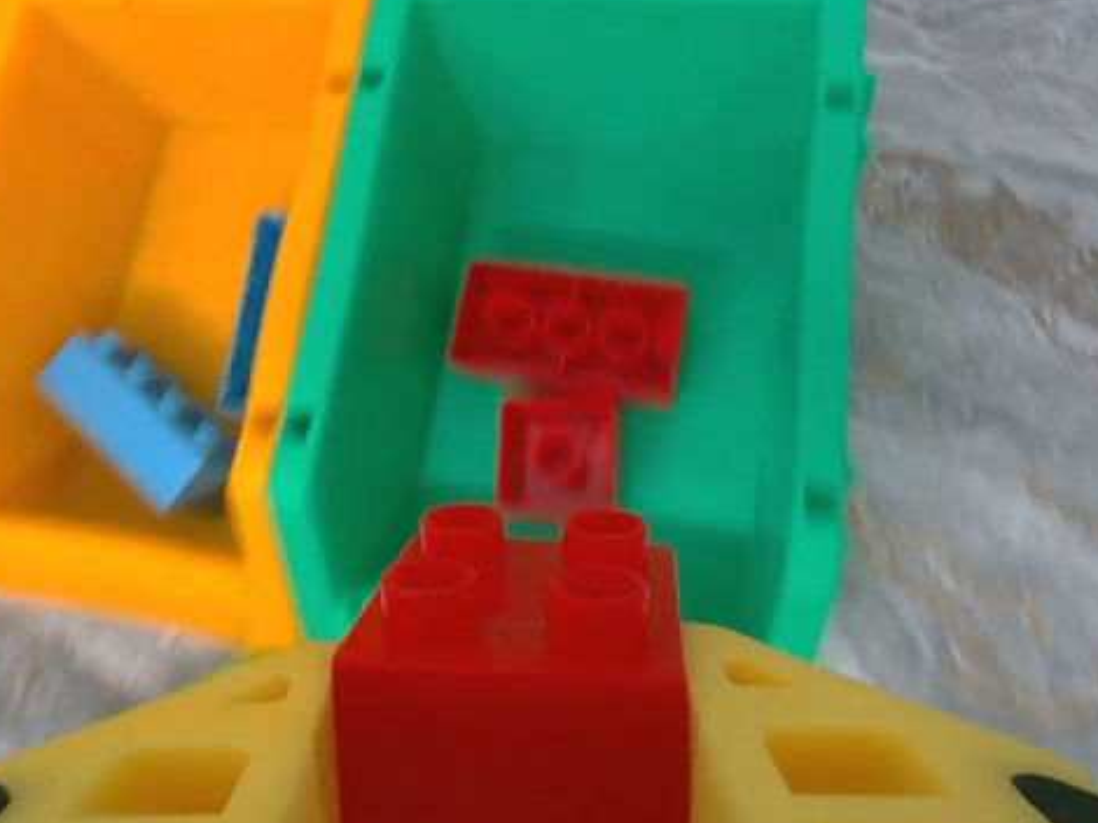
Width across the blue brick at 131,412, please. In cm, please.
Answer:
Approximately 3 cm.
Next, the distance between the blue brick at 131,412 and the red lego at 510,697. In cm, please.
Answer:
Just about 22 cm.
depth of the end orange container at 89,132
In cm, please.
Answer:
It's about 30 cm away.
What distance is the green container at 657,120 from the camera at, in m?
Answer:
Roughly 0.26 m.
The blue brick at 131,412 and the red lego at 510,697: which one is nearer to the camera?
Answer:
The red lego is closer.
